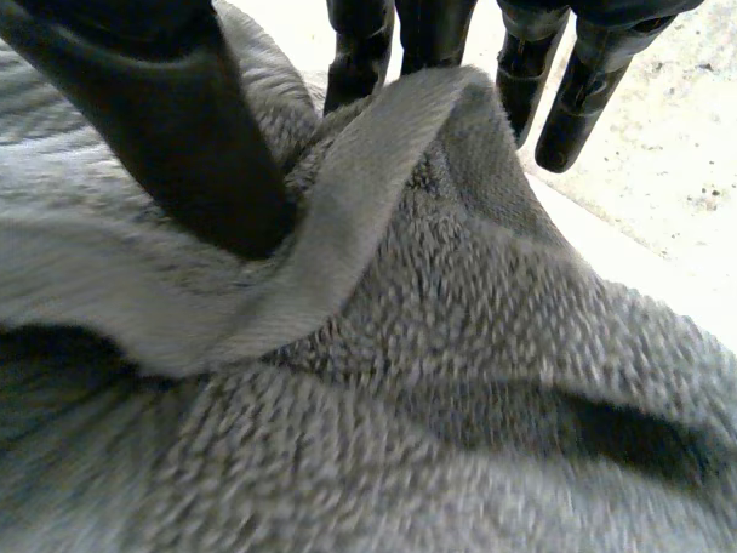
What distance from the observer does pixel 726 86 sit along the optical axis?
1.428ft

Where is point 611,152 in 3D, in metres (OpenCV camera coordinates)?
(0.256, -0.131, 0.500)

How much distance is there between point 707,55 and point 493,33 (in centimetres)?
21.6

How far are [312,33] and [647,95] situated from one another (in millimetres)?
462

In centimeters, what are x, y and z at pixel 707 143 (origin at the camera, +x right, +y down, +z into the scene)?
(32.4, -12.7, 45.1)

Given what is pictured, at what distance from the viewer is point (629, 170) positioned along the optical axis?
494 mm

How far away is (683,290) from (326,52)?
53.3 centimetres

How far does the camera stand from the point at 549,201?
49.7 cm

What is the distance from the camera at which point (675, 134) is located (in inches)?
18.26

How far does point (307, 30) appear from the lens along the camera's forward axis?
2.302ft

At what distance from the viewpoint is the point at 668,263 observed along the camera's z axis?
0.481m

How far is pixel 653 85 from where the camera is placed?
0.467 meters

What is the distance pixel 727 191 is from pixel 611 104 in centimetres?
13.9

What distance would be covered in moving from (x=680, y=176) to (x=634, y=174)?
0.041 meters

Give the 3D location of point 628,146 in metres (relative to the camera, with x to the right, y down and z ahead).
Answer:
(0.269, -0.135, 0.490)

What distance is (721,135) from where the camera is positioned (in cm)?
44.3

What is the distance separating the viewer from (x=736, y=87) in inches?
16.98

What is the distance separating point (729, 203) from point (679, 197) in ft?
0.134
